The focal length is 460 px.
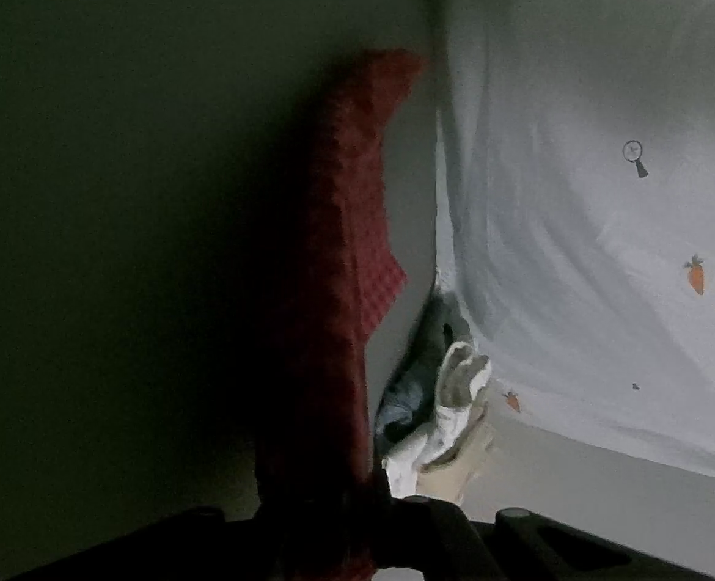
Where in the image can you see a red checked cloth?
(344, 269)

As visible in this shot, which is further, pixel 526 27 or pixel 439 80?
pixel 439 80

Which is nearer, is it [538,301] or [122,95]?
[122,95]

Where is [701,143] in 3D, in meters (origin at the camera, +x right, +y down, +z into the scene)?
(0.405, -0.198, 0.421)

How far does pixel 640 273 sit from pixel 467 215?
0.879ft

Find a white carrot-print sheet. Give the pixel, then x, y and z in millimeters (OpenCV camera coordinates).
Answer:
[637,233], at (374, -92, 539)

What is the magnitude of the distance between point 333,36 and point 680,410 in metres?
0.888

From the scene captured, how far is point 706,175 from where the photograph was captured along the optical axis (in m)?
0.444

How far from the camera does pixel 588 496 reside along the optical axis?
836 millimetres

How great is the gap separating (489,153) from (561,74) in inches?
5.73

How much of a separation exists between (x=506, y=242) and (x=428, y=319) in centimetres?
20.4

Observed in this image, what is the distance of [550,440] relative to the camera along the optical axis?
0.924m

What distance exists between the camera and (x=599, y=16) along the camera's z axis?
0.378 metres

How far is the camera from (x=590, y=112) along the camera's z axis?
0.459 m

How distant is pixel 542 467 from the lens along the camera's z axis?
2.922 ft

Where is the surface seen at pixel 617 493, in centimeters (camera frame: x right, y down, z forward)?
(58.1, 42.6, 82.9)

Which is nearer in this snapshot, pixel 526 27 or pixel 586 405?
pixel 526 27

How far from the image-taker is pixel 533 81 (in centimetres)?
46.2

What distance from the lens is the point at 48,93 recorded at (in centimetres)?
11.2
